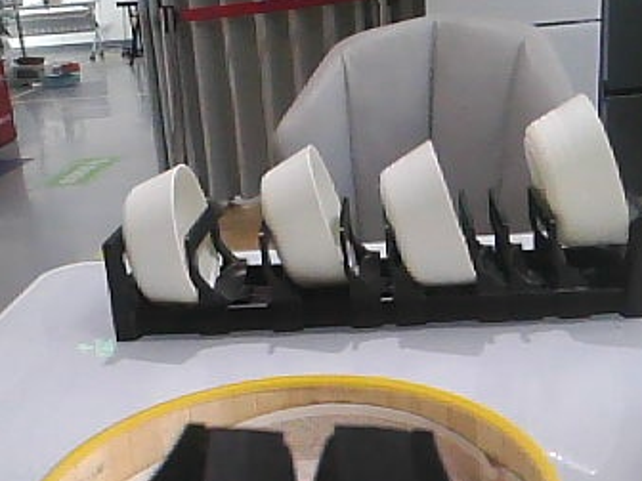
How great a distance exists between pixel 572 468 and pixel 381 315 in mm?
238

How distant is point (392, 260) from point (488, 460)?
324 millimetres

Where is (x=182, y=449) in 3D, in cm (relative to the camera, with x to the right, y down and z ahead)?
(-1.6, 2.4, 10.7)

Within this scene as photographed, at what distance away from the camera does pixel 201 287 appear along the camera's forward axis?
0.72m

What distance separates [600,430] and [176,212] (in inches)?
13.84

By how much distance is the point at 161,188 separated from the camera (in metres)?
0.73

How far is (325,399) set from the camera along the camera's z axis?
0.48 meters

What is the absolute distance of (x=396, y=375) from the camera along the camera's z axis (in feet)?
2.08

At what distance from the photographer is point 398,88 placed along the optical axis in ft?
5.38

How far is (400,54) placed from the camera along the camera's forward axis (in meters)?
1.64

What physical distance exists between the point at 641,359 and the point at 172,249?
1.126ft

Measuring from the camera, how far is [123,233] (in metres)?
0.73

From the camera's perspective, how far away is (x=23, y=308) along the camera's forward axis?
825 mm

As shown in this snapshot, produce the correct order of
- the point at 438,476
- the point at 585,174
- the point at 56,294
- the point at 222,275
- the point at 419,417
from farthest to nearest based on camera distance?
1. the point at 56,294
2. the point at 222,275
3. the point at 585,174
4. the point at 419,417
5. the point at 438,476

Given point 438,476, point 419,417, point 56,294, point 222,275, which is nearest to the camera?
point 438,476

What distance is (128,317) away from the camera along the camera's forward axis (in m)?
0.72

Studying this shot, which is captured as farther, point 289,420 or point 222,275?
point 222,275

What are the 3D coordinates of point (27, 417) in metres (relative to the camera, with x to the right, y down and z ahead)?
(-0.195, 0.117, 0.616)

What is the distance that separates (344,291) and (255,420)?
0.843 ft

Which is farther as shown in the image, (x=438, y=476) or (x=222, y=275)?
(x=222, y=275)

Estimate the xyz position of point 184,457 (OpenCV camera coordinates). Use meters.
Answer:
(-0.015, 0.025, 0.105)

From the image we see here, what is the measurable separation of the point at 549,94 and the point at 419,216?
0.89 meters

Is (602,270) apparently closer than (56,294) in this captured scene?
Yes
